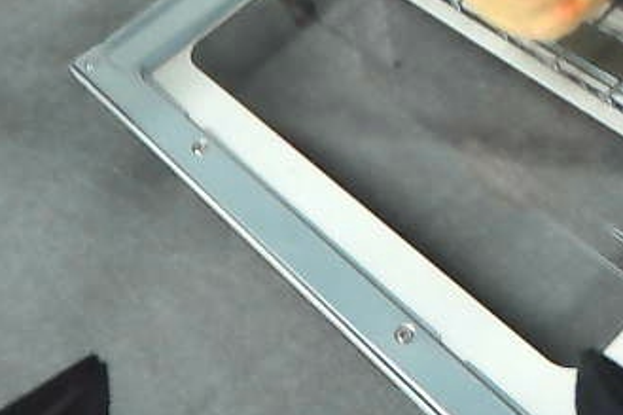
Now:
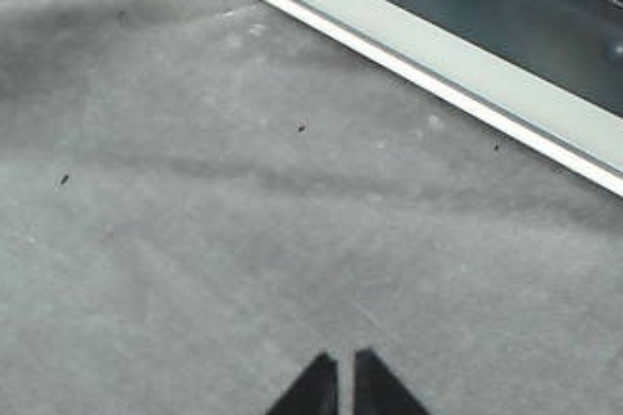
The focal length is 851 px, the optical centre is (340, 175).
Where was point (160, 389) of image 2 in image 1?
[242, 334]
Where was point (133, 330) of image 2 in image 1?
[216, 271]
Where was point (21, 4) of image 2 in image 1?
out of view
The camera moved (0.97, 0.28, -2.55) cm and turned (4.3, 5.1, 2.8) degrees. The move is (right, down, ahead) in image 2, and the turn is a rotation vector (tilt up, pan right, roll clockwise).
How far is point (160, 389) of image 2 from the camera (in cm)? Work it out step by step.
In image 1: (242, 334)
Lens distortion: small
With the camera's turn undone = (242, 334) rotated by (-4.3, -5.1, -2.8) degrees = (172, 411)
Parallax in y = 411 − 389 = 22 px
Pixels from centre = 411 − 175 = 236 px
Depth = (focal length × move down − pixels from centre × move ahead) ÷ parallax = (851 × 0.28 − 236 × (-2.55)) ÷ 22 = (238.28 − (-601.8)) ÷ 22 = 840.08 ÷ 22 = 38.2 cm
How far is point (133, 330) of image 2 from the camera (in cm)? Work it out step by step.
In image 1: (216, 271)
Lens distortion: small
With the camera's turn undone = (216, 271) rotated by (-4.3, -5.1, -2.8) degrees = (142, 347)
Parallax in y = 347 − 330 = 17 px
Pixels from centre = 347 − 175 = 172 px
Depth = (focal length × move down − pixels from centre × move ahead) ÷ parallax = (851 × 0.28 − 172 × (-2.55)) ÷ 17 = (238.28 − (-438.6)) ÷ 17 = 676.88 ÷ 17 = 39.8 cm
